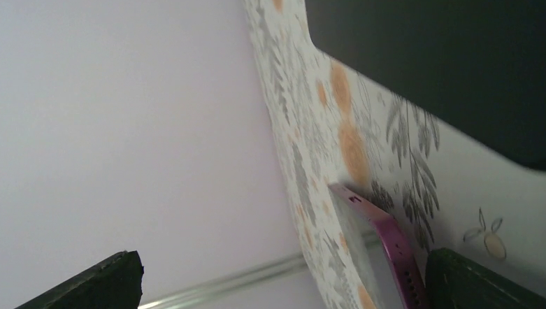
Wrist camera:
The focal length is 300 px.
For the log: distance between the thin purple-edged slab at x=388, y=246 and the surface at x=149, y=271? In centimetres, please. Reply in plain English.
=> The real-world distance between the thin purple-edged slab at x=388, y=246 and the surface at x=149, y=271 is approximately 63.8 cm.
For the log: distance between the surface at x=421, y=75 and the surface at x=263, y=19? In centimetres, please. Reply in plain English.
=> The real-world distance between the surface at x=421, y=75 and the surface at x=263, y=19 is approximately 29.5 cm.
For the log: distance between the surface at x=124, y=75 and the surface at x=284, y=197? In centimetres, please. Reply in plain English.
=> The real-world distance between the surface at x=124, y=75 and the surface at x=284, y=197 is approximately 37.5 cm.
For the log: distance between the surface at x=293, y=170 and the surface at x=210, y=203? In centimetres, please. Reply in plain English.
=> The real-world distance between the surface at x=293, y=170 and the surface at x=210, y=203 is approximately 23.4 cm.
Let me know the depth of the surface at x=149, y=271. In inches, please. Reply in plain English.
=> The estimated depth of the surface at x=149, y=271 from the camera is 24.7 in.
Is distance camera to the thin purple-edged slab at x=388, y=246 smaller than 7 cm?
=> nope
